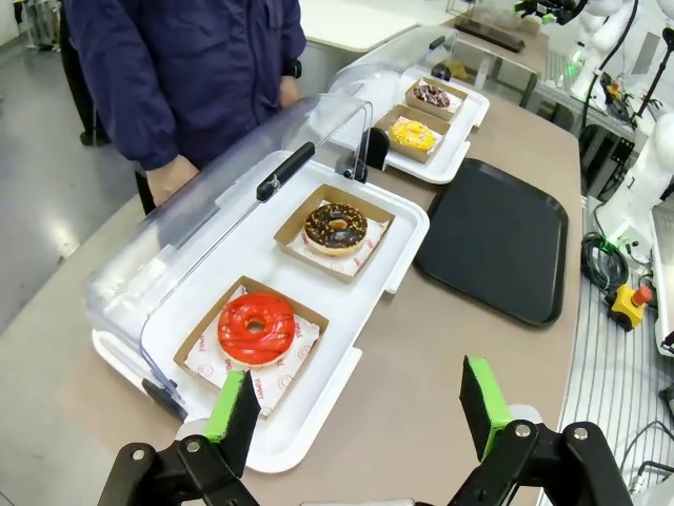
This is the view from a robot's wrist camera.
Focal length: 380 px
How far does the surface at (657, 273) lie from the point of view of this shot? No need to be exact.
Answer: Close to 73 centimeters.
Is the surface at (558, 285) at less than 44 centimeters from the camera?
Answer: No.
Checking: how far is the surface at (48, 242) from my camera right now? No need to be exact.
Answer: Depth: 148 centimeters.
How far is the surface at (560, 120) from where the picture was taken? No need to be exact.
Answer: It's 172 centimeters away.
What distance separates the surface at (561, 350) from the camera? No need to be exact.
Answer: That's 51 centimeters.
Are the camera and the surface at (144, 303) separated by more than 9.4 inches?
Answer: Yes.
